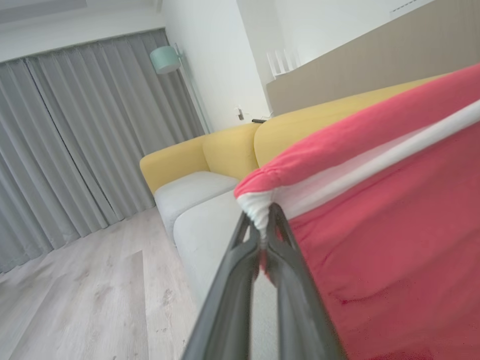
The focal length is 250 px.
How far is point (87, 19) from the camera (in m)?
2.604
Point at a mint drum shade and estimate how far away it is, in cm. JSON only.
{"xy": [164, 59], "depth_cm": 254.9}
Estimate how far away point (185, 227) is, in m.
1.138
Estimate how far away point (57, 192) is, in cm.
271.5
